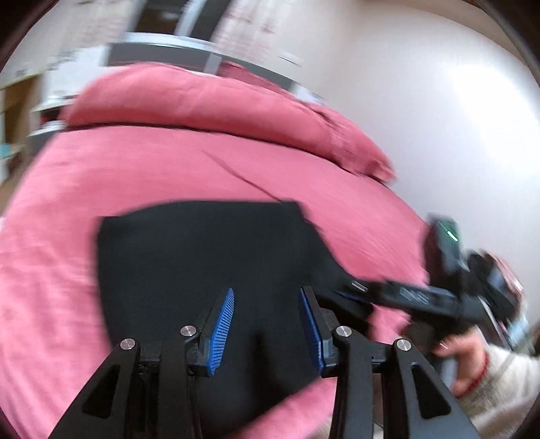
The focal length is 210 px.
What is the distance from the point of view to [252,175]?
1.730ft

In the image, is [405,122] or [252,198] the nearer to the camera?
[252,198]

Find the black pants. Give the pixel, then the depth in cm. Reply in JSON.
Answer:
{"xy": [202, 263], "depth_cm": 25.5}

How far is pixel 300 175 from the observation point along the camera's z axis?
668 mm

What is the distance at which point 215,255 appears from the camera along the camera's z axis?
10.69 inches

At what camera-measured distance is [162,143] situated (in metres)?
0.502

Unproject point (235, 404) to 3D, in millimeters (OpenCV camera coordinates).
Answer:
(-29, 163, 150)

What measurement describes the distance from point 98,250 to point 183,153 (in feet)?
1.211

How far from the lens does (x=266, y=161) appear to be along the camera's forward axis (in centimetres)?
64.2

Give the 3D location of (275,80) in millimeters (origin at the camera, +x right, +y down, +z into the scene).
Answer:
(95, -1582, 1684)

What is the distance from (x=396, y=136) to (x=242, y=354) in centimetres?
222.0

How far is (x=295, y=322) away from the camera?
24.0 centimetres

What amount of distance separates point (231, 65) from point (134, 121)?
4.601ft

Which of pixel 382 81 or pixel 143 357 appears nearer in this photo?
pixel 143 357

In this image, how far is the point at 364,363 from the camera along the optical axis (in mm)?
55

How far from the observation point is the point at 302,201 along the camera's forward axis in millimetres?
533

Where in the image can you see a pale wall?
(438,118)

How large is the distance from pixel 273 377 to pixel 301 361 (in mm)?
42

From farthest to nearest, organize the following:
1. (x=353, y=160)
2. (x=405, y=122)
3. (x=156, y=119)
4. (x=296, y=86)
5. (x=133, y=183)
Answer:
(x=296, y=86), (x=405, y=122), (x=353, y=160), (x=156, y=119), (x=133, y=183)
